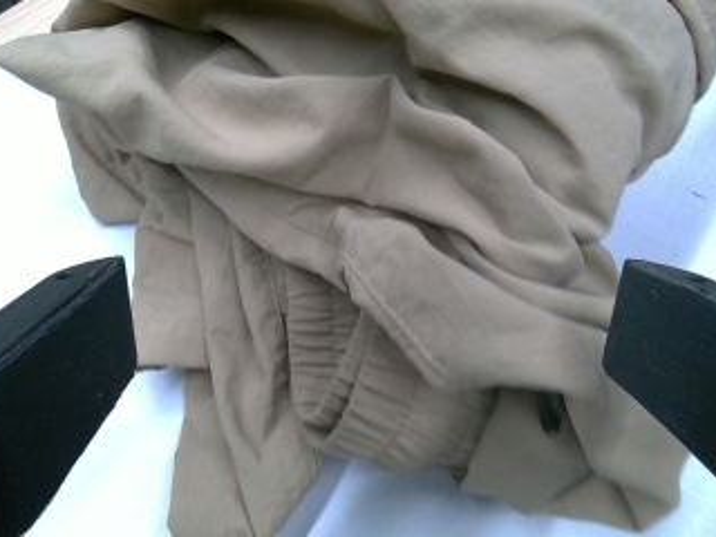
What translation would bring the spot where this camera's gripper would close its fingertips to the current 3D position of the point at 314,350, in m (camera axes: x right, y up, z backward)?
(-0.019, -0.025, -0.047)

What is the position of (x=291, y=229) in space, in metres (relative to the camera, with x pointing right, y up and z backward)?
(-0.019, 0.011, -0.140)

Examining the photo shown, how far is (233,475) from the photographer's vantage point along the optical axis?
6.38 inches

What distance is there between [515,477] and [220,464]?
0.315ft

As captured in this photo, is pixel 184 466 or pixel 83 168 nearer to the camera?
pixel 184 466

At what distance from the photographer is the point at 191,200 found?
0.635 ft

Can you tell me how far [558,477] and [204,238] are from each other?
0.144 metres

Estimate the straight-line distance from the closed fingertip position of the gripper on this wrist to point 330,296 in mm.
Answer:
46

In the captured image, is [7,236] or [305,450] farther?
[7,236]

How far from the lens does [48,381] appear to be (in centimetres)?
6.6

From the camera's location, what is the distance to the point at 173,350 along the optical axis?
182 mm

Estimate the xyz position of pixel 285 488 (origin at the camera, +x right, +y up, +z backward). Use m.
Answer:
(-0.024, -0.072, -0.156)

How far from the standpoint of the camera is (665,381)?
8.2 centimetres

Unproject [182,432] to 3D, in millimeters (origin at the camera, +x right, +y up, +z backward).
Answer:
(-64, -60, -173)

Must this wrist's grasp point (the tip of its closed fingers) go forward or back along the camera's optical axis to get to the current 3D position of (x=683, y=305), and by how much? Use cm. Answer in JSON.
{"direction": "back", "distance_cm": 3.3}

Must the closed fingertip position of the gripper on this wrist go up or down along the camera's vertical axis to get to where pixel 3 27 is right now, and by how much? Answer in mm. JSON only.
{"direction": "up", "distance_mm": 177}

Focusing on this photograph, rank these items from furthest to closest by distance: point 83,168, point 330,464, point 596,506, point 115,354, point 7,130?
point 7,130 > point 83,168 > point 330,464 > point 596,506 > point 115,354

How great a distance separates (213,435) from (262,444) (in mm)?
21

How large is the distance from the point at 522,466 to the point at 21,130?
31.1 cm

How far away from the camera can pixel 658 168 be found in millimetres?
234

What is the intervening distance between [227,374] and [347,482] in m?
0.057

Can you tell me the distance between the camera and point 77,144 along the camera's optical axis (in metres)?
0.216

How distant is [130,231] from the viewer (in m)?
0.233

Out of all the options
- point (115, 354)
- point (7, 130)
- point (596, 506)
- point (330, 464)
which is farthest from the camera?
point (7, 130)

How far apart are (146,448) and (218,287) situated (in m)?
0.066

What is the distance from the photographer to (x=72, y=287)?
7.6cm

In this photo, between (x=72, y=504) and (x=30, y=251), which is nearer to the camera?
(x=72, y=504)
